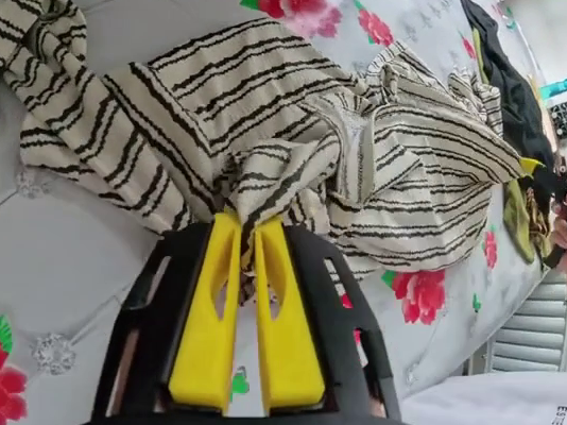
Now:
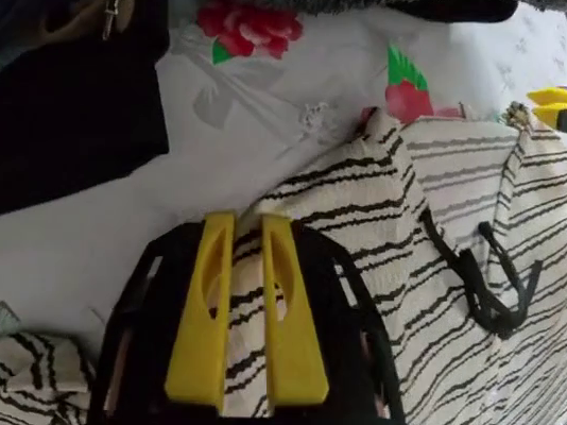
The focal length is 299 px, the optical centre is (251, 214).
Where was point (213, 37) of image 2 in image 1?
out of view
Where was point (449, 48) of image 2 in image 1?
out of view
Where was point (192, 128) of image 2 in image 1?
out of view
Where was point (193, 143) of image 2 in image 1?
out of view
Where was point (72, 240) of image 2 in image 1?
out of view
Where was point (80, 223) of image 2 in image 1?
out of view
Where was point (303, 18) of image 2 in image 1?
out of view
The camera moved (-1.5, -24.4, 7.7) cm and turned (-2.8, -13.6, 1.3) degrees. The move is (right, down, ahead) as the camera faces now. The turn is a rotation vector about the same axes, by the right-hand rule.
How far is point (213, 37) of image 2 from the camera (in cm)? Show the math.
Match in image 1: out of view, so can't triangulate
Depth by eye ~ 17.4 cm
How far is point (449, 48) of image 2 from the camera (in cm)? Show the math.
Match in image 1: out of view, so can't triangulate
Depth by eye ~ 22.3 cm
